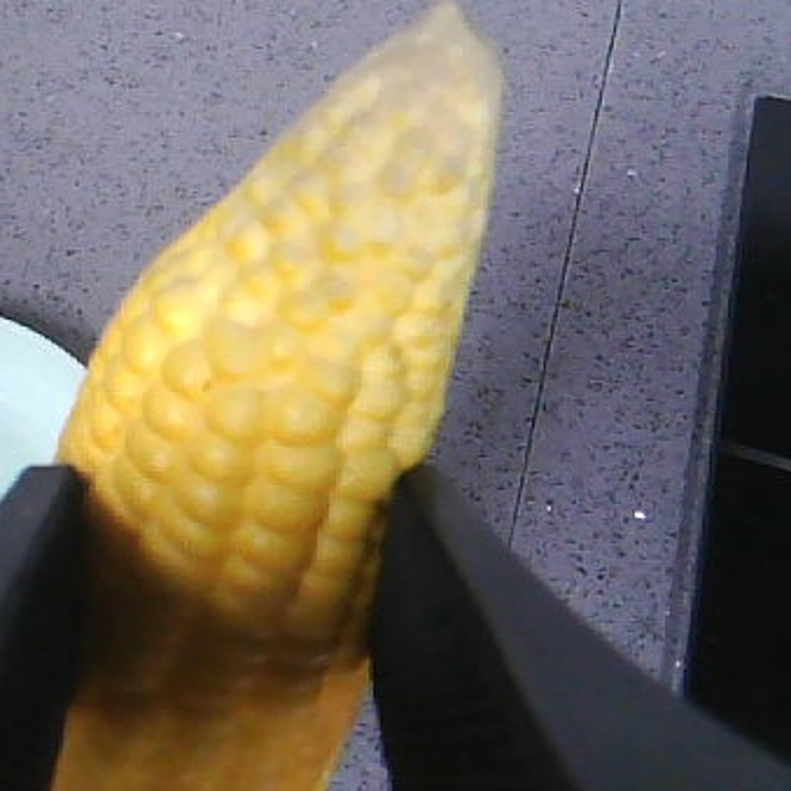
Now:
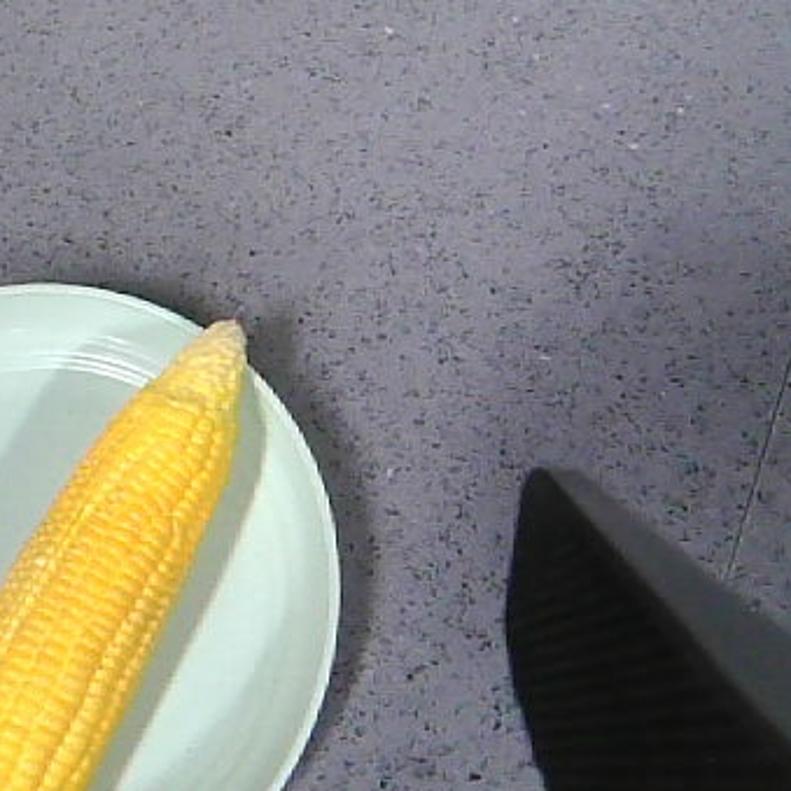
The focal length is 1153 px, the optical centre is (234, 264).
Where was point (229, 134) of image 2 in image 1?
[39, 147]
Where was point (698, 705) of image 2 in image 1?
on the gripper
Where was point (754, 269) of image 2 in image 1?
[523, 208]
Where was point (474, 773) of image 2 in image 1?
hidden
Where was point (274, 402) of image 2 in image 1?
hidden
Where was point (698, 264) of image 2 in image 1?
hidden
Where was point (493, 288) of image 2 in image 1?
hidden
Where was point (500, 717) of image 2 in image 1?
hidden
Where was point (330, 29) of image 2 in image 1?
[124, 40]
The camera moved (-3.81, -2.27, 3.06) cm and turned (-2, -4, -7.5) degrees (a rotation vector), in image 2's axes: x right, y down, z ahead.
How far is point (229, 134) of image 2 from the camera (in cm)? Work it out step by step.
Same point in image 1: (39, 147)
Lens distortion: small
With the camera's turn undone = (39, 147) rotated by (2, 4, 7.5) degrees = (139, 88)
Parallax in x = 139 - 229 = -90 px
Pixels from centre = 139 - 234 = -95 px
Depth = (focal length * move right - pixels from centre * move ahead) / parallax = (1153 * (-3.81) - (-95) * 3.06) / (-90) = (-4392.93 - (-290.7)) / (-90) = -4102.23 / (-90) = 45.6 cm
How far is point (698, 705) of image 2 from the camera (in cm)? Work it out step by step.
Same point in image 1: it moves with the camera, so can't triangulate
Depth: about 7.9 cm
